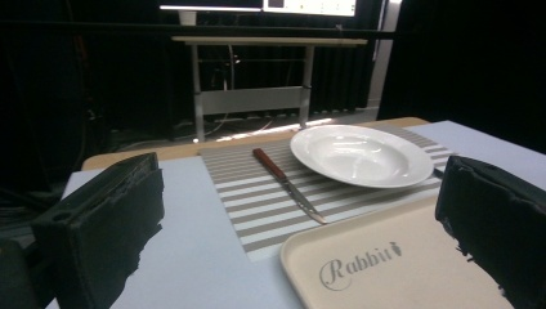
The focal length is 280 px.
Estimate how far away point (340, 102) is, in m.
2.71
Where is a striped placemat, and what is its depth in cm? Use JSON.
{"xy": [268, 218], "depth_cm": 33.2}
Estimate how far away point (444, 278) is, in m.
0.26
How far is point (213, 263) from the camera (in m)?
0.27
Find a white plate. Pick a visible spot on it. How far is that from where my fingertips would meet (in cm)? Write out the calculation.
Where the fingertips would meet: pixel (296, 173), depth ≈ 11.4 cm
White plate: pixel (361, 156), depth ≈ 47.8 cm
Ahead = object depth - fingertip depth = 47.8 - 11.4 = 36.4 cm
Right of the fingertips ≈ 14.1 cm
Down from the fingertips ≈ -0.5 cm
Distance = √(ahead² + right² + down²) = √(36.4² + 14.1² + (-0.5)²) = 39.0 cm
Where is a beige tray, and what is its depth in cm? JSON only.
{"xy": [380, 260], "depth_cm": 27.7}
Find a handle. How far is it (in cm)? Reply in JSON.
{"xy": [262, 157], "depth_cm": 45.3}
